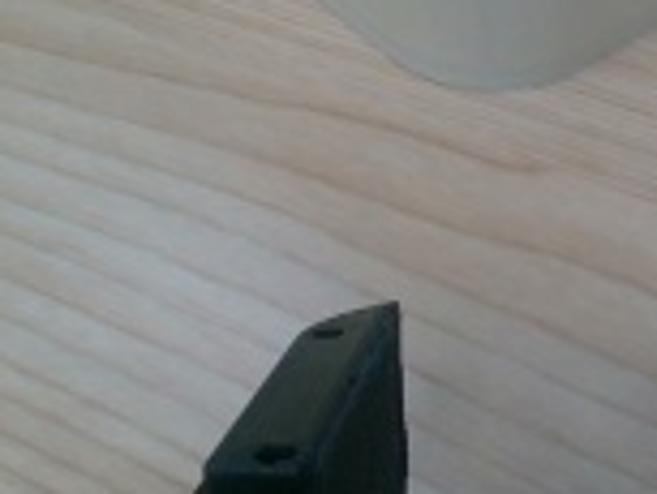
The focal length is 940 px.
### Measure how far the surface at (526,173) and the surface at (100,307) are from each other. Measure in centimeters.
Best guess: 7.1 cm.

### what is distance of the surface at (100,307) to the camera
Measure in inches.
The camera is 6.1 in from the surface at (100,307).

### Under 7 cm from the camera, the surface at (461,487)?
nope

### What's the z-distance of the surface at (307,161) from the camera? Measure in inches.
6.6 in.

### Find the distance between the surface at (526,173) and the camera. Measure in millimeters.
158 mm, roughly.

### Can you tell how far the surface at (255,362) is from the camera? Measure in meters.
It's about 0.144 m away.

